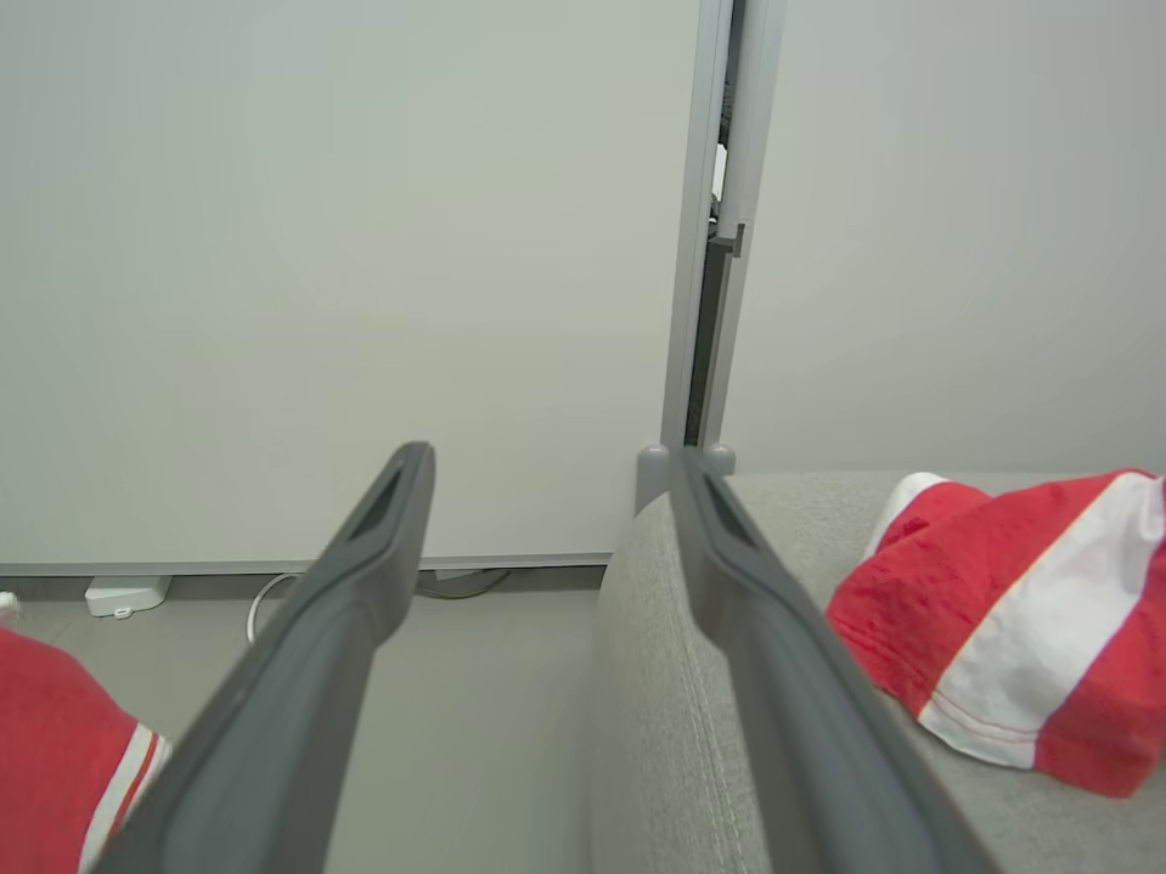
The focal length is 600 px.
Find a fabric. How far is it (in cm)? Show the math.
Pixel: (1072, 612)
Edge pixels: (1077, 479), (1112, 796)
Apparent span = √((1112 − 1077)² + (796 − 479)²) = 319 px
True span ≈ 11.9 cm
Depth = focal length × true span / apparent span = 600 × 11.9 / 319 = 22.4 cm
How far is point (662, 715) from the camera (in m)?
0.30
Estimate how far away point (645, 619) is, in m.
0.36
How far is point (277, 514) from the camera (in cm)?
75.4
